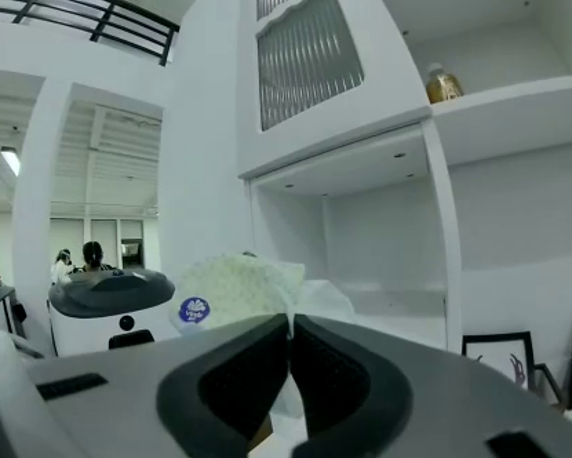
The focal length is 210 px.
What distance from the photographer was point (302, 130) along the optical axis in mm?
261

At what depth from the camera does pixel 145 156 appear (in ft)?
8.454

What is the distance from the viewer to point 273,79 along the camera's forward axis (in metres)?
0.303

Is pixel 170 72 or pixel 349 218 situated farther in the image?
pixel 170 72

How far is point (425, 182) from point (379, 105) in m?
0.248

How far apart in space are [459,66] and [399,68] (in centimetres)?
32.1

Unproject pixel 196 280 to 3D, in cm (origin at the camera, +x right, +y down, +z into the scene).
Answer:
(-6.7, 3.9, 14.8)

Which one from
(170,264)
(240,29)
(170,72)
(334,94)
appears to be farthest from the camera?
(170,72)

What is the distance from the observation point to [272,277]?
12.8 cm

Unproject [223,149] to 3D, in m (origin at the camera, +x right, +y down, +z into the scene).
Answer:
(-0.268, -0.337, 0.836)

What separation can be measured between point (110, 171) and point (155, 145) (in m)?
1.200

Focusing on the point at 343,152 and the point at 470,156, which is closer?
the point at 343,152

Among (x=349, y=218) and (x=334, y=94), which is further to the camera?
(x=349, y=218)

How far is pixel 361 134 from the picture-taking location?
0.220 metres

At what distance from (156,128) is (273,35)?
94.49 inches

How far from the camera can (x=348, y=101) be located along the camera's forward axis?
0.218 metres

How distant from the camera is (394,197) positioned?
1.333ft

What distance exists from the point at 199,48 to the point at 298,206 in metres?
1.587

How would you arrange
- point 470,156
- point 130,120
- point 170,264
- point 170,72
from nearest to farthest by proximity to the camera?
point 470,156 → point 170,264 → point 170,72 → point 130,120

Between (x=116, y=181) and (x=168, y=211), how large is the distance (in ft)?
10.135

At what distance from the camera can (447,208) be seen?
0.573ft

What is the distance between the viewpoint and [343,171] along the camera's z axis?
300 millimetres

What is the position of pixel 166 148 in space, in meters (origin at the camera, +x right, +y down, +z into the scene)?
(-0.902, -0.591, 1.374)
